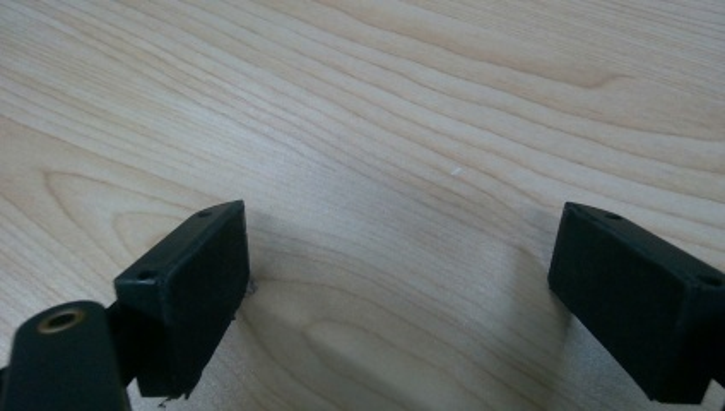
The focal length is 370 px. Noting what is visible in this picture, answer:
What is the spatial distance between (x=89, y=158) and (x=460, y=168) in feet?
0.395

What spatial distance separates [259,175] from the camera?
0.386 feet

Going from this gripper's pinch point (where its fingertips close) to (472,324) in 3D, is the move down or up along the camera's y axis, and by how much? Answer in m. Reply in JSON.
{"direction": "down", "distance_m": 0.025}

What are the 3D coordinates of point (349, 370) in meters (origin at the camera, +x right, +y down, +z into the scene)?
(-0.003, 0.041, 0.092)

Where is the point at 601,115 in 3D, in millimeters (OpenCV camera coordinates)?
(84, -31, 129)

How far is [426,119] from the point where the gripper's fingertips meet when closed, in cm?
4.2

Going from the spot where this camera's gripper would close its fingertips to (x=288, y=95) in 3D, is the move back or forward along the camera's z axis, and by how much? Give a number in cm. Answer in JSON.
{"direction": "forward", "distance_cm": 2.0}

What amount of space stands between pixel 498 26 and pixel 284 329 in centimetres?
13.9

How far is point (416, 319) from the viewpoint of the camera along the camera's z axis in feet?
0.321

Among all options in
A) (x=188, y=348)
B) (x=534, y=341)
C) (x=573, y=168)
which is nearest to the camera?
(x=188, y=348)

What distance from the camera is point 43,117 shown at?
128mm

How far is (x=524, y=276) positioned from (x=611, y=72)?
91mm

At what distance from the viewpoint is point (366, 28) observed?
0.487 ft

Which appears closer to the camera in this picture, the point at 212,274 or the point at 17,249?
the point at 212,274

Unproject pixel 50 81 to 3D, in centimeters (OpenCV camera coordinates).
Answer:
(-11.5, -4.6, 13.6)

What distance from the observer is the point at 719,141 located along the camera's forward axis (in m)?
0.124

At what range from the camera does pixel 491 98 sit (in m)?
0.132

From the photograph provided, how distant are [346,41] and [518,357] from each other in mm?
123

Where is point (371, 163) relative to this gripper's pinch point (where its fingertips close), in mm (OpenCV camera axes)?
(-6, -20, 7)

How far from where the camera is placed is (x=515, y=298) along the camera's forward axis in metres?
0.100

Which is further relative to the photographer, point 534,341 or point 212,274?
point 534,341

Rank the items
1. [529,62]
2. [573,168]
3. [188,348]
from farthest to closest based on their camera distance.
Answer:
[529,62], [573,168], [188,348]

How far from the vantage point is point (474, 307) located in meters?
0.099

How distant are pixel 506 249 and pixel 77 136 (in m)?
0.143

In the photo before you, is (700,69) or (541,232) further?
(700,69)

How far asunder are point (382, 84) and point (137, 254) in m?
0.096

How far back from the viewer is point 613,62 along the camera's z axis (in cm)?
14.0
